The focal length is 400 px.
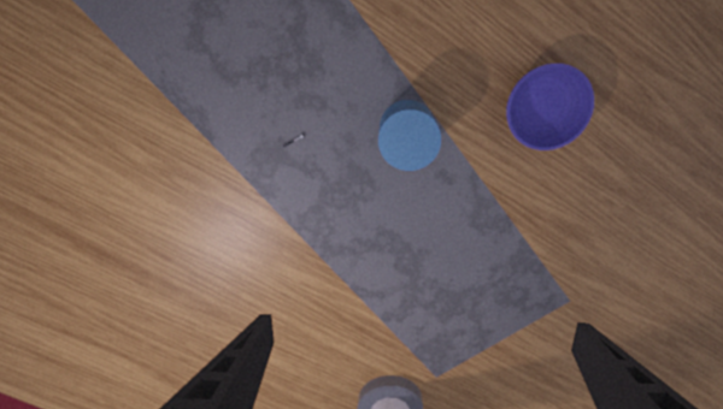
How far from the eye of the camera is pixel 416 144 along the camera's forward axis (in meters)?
0.369

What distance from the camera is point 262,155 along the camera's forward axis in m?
0.442

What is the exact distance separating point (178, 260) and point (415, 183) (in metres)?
0.297

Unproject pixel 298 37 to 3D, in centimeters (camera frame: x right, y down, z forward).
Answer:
(-6.1, -16.3, 39.0)

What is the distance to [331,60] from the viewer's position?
397mm

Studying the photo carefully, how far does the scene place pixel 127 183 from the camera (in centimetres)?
46.6

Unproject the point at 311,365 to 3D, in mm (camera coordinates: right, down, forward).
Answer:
(-65, 215, 560)

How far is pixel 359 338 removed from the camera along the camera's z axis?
21.14 inches

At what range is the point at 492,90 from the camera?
1.305ft

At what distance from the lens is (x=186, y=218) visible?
0.480 metres

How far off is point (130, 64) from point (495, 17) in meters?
0.361

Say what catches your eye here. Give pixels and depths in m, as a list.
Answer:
- bowl (550, 106): 0.396 m
- cylinder (409, 135): 0.366 m

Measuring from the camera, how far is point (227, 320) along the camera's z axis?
1.760 feet
